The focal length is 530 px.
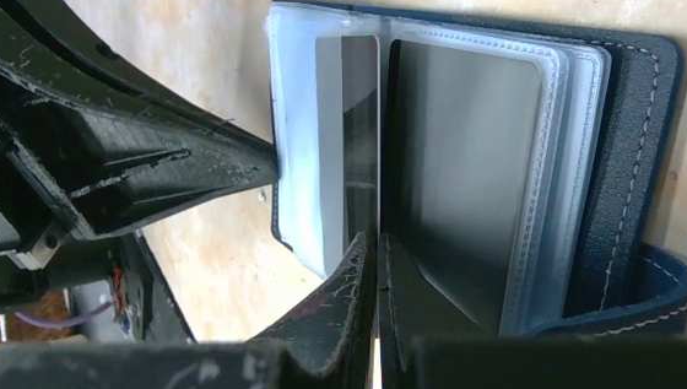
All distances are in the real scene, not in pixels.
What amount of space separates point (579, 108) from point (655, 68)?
16 mm

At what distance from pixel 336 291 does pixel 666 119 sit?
70mm

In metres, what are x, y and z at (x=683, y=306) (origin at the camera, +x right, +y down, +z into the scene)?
(0.062, 0.021, 0.092)

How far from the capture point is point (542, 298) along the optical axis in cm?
11.5

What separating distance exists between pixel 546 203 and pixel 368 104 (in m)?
0.065

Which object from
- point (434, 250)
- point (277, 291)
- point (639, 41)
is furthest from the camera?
point (277, 291)

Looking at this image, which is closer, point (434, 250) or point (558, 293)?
point (558, 293)

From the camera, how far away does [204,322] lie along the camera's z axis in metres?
0.365

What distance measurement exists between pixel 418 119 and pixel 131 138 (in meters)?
0.119

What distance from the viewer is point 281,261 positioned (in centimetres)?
25.1

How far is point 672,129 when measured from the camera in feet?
0.313

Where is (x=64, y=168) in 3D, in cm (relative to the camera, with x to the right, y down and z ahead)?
(-10.5, -1.0, 21.1)

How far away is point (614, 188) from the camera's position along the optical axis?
0.101m

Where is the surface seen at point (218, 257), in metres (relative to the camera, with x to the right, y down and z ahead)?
(-0.072, 0.037, 0.323)

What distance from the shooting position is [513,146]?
11.8 centimetres

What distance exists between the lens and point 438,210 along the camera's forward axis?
0.471ft

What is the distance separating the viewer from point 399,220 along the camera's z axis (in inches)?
6.23

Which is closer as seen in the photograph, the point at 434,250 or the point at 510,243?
the point at 510,243

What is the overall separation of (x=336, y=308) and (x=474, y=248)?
54 mm

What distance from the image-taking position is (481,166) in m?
0.128

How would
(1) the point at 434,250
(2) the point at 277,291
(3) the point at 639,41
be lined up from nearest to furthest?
1. (3) the point at 639,41
2. (1) the point at 434,250
3. (2) the point at 277,291

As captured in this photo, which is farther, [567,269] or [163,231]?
[163,231]
